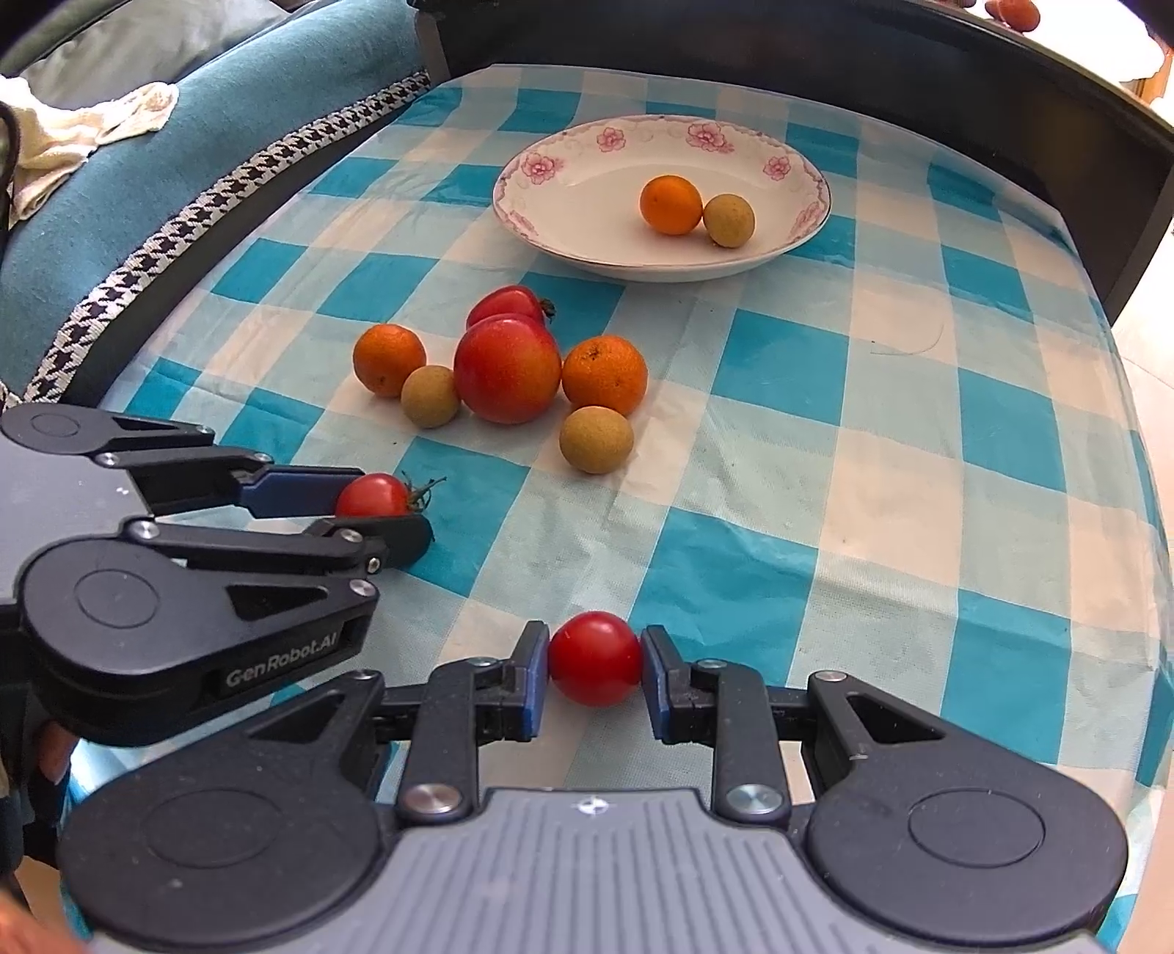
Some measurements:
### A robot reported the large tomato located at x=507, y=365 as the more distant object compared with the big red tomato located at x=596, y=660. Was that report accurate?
yes

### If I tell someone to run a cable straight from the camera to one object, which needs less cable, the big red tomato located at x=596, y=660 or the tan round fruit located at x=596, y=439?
the big red tomato

